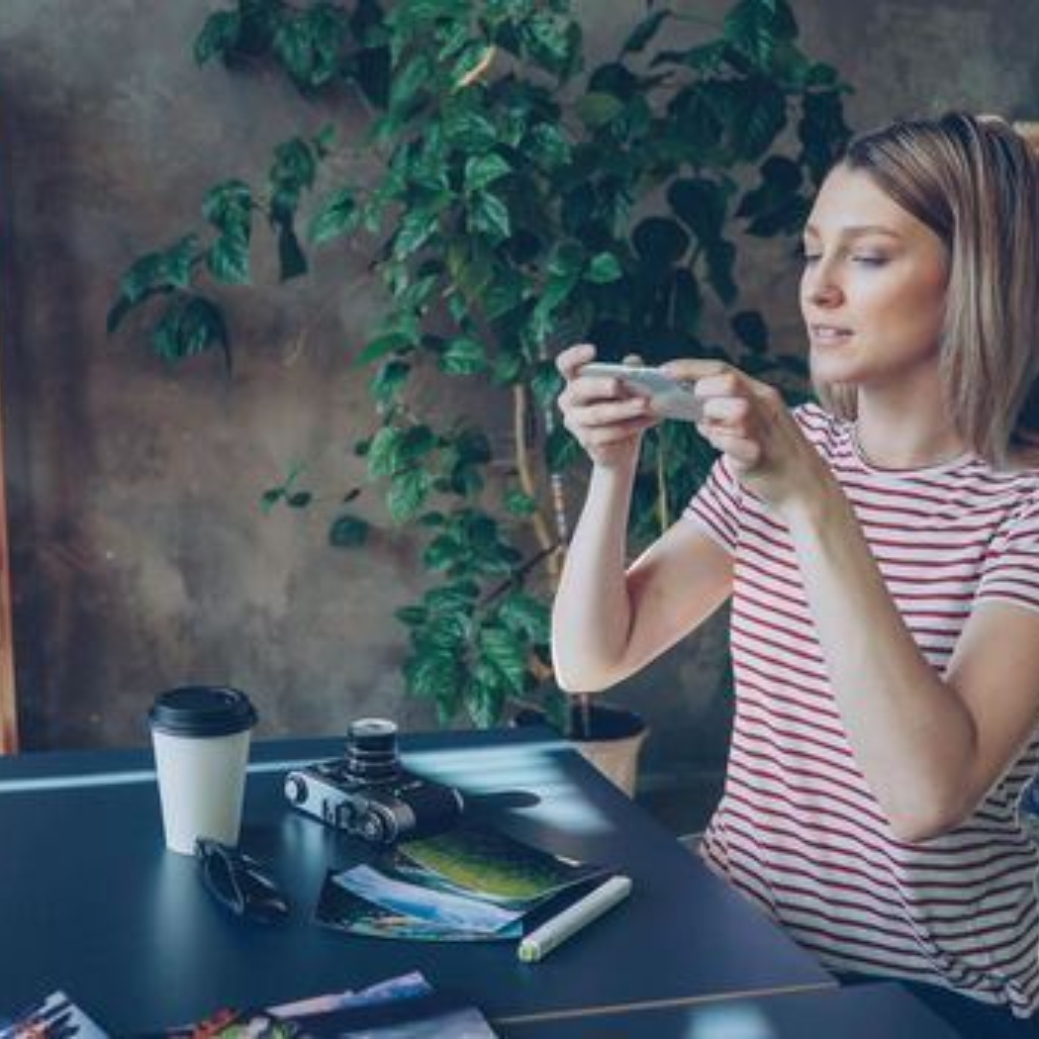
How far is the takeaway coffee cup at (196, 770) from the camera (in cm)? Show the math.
Edge pixels: (194, 685), (194, 854)
True size across the line of sight ~ 16.6 cm
Size in pixels = 854 - 685 = 169 px
Focal length ~ 1360 px
Distance from the camera = focal length * true size / size in pixels = 1360 * 16.6 / 169 = 133.6 cm
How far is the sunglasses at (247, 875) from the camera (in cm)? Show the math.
Edge pixels: (196, 841), (284, 918)
True size across the line of sight ~ 10.6 cm
Size in pixels = sqrt((284 - 196)**2 + (918 - 841)**2) = 117 px
Distance from the camera = focal length * true size / size in pixels = 1360 * 10.6 / 117 = 123.2 cm
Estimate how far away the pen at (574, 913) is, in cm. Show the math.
Edge pixels: (518, 959), (632, 878)
True size across the line of sight ~ 12.1 cm
Size in pixels = sqrt((632 - 518)**2 + (959 - 878)**2) = 140 px
Distance from the camera = focal length * true size / size in pixels = 1360 * 12.1 / 140 = 117.5 cm
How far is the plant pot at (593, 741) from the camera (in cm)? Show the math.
Edge pixels: (513, 716), (637, 791)
True size across the line of sight ~ 35.3 cm
Size in pixels = sqrt((637 - 513)**2 + (791 - 716)**2) = 145 px
Distance from the camera = focal length * true size / size in pixels = 1360 * 35.3 / 145 = 331.1 cm
